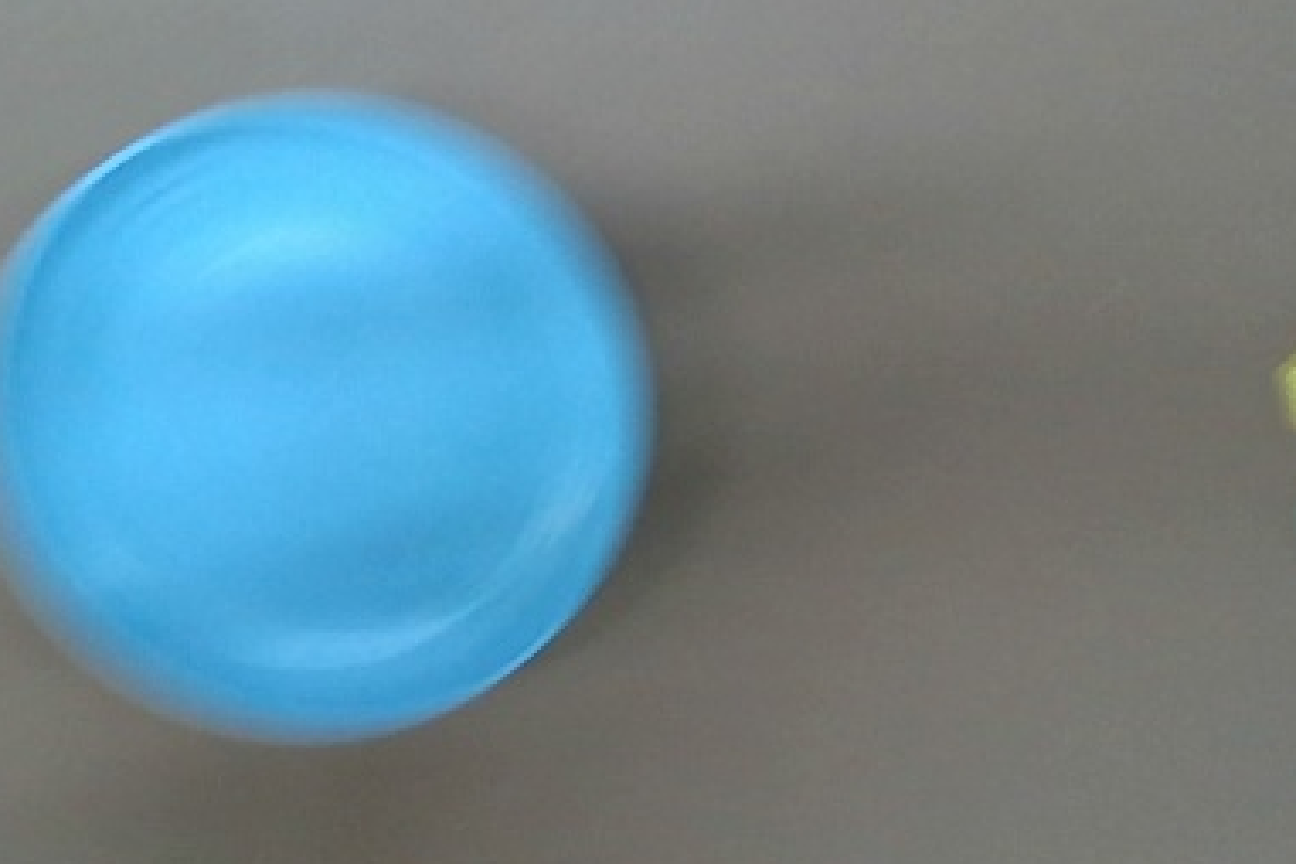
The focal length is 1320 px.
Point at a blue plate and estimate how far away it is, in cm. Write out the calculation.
Pixel: (307, 389)
Opposite edges: (113, 156), (503, 676)
Size in the image = √((503 - 113)² + (676 - 156)²) = 650 px
Real size ≈ 19.7 cm
Distance = focal length × real size / size in the image = 1320 × 19.7 / 650 = 40.0 cm
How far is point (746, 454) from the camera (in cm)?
43.3
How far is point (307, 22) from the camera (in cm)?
38.5
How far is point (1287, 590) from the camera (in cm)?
45.8
